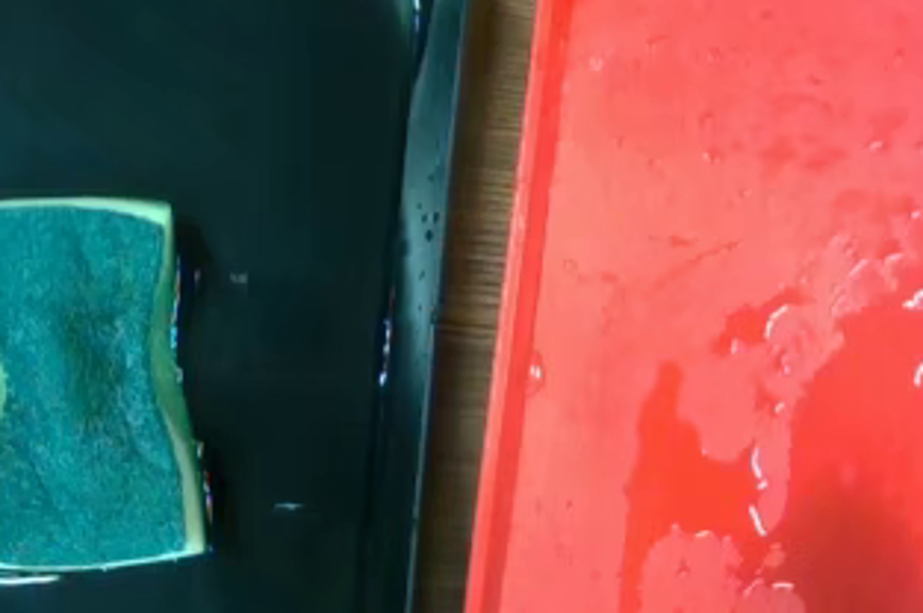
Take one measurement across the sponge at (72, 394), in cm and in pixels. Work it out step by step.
True size ≈ 8.6 cm
Edges: (65, 202), (79, 570)
Size in pixels = √((79 − 65)² + (570 − 202)²) = 368 px
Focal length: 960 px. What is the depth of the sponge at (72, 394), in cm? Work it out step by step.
Distance from the camera = focal length × true size / size in pixels = 960 × 8.6 / 368 = 22.4 cm
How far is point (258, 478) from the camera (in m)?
0.260
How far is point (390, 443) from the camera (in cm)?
26.1
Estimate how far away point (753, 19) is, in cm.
28.1
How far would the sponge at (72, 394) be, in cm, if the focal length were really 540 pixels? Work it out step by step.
Distance from the camera = focal length × true size / size in pixels = 540 × 8.6 / 368 = 12.6 cm
